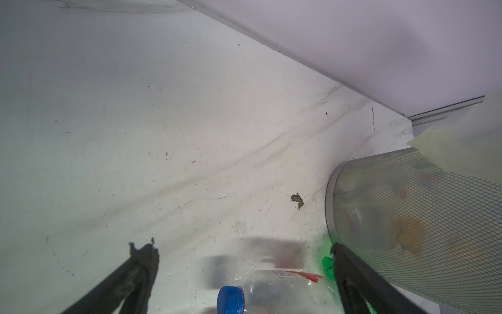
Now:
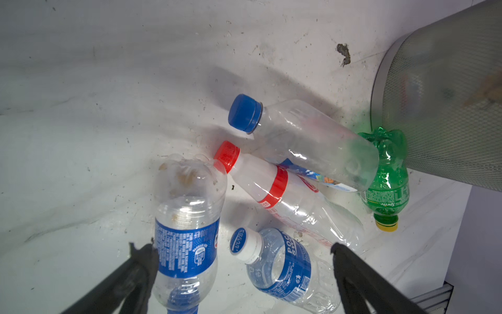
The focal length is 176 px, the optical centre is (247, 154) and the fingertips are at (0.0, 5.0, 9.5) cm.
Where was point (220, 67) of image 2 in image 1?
[205, 256]
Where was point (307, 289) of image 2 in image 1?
out of view
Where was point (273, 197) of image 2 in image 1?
out of view
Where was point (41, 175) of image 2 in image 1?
out of view
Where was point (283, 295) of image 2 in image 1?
out of view
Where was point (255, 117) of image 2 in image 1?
[240, 306]
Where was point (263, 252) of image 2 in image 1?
out of view
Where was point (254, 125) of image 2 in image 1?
[240, 312]
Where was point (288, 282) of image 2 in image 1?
out of view
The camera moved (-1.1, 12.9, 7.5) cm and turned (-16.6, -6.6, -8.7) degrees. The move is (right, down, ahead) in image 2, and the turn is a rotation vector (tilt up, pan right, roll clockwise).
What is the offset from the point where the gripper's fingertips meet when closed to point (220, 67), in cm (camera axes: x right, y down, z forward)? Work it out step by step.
Match in image 1: (205, 256)
Lens distortion: small, but non-square pixels can throw off triangulation
Depth ≈ 18.1 cm
Right of the camera ≈ -2.8 cm
Down from the camera ≈ -8.4 cm
From the fingertips = (right, down, depth) - fingertips = (-2.8, -8.4, 18.1) - (0.0, 5.0, 9.5) = (-2.8, -13.4, 8.6) cm
Between the fingers? no
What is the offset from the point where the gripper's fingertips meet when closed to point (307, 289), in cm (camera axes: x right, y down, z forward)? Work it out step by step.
Match in image 1: out of view, so can't triangulate
Depth ≈ 19.9 cm
Right of the camera ≈ 6.9 cm
Down from the camera ≈ 14.2 cm
From the fingertips = (right, down, depth) - fingertips = (6.9, 14.2, 19.9) - (0.0, 5.0, 9.5) = (6.9, 9.2, 10.4) cm
Between the fingers? no
